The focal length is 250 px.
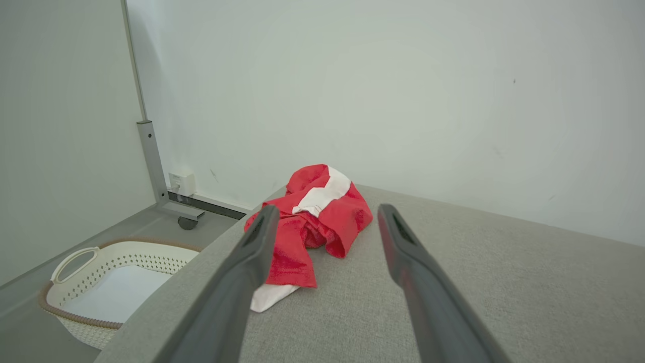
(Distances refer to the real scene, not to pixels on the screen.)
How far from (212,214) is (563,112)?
3.675 feet

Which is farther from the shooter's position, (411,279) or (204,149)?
(204,149)

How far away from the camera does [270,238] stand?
0.09 meters

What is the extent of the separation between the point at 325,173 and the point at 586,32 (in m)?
0.63

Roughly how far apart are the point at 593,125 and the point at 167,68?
1212mm

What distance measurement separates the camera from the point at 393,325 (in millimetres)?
235

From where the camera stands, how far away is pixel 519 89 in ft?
1.85

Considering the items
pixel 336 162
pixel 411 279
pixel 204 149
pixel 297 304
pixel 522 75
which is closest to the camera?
pixel 411 279

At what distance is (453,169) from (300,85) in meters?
0.48

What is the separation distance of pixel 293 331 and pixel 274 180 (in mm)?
680

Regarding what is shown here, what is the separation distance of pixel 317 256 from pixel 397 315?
0.355 ft

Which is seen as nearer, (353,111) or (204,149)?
(353,111)

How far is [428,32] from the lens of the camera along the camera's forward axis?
58.1 centimetres

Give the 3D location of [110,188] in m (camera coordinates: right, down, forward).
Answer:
(-0.679, 0.046, 0.783)

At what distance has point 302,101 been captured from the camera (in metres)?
0.74

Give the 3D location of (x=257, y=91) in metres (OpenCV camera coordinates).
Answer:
(-0.199, -0.255, 0.772)

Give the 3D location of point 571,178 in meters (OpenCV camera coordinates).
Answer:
(0.611, 0.011, 0.593)

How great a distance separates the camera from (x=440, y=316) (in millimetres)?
61

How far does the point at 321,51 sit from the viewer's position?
2.201 ft

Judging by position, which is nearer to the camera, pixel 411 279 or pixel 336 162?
pixel 411 279

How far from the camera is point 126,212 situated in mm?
855

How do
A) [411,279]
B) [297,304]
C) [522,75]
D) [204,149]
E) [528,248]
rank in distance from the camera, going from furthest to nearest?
[204,149]
[522,75]
[528,248]
[297,304]
[411,279]

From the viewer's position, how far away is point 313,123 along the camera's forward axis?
753 millimetres
